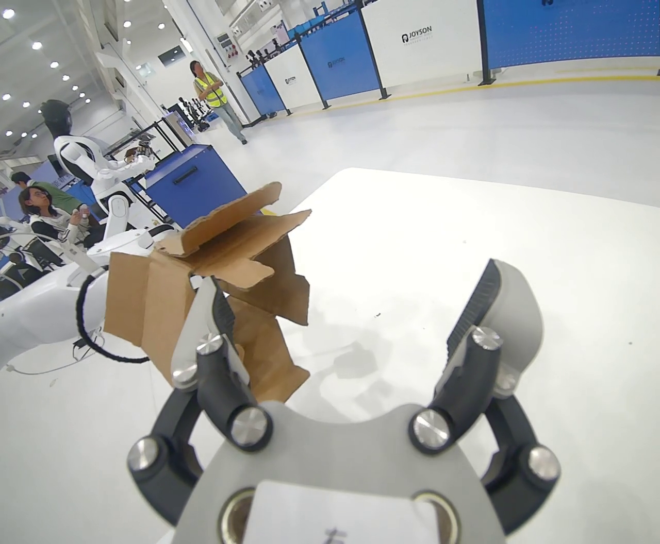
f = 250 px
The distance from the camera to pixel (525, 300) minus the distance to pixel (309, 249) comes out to -53 centimeters.
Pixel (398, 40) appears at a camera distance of 301 centimeters.
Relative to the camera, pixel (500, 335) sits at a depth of 8 centimeters.
